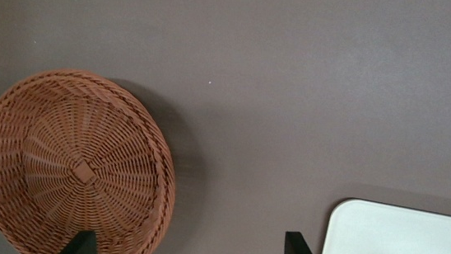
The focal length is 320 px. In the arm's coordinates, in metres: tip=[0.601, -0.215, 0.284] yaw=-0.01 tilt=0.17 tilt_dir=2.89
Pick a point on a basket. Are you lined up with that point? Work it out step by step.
Basket: at (75, 155)
Where the gripper would land: (241, 145)
Offset right in the picture ≈ -0.240 m
Offset up in the picture ≈ -0.015 m
Picture right, in the arm's axes = (cos(yaw), sin(yaw)) = (cos(-0.01), sin(-0.01)) = (1.000, -0.010)
Picture up, in the arm's axes = (-sin(yaw), cos(yaw)) = (0.010, 1.000)
Move = offset right * picture right + offset up * picture up = -0.240 * (1.000, -0.010) + (-0.015) * (0.010, 1.000) = (-0.240, -0.013) m
Target = tip + move = (0.601, -0.215) + (-0.240, -0.013) = (0.361, -0.228) m
Length of the move = sqrt((-0.240)^2 + (-0.013)^2) = 0.240 m
Lined up (within 0.02 m)? 0.240 >= 0.02, so no
